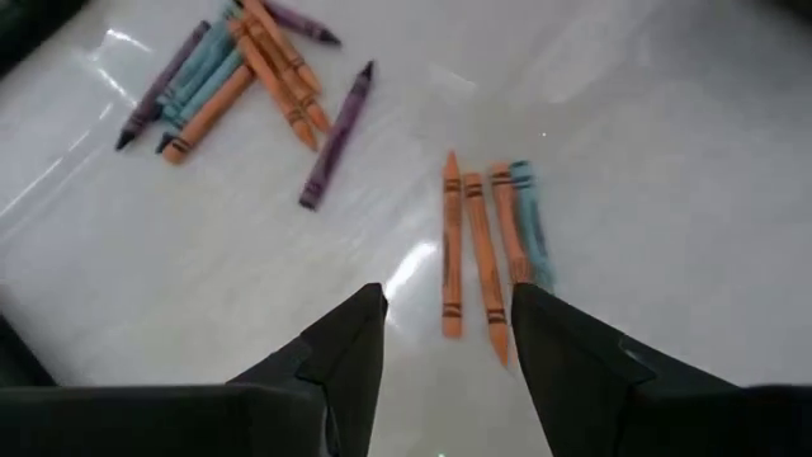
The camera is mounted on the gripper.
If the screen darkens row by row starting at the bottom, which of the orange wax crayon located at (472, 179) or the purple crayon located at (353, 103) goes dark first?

the orange wax crayon

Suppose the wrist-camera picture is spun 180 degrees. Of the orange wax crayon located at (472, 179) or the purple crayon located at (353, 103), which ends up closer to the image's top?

the orange wax crayon

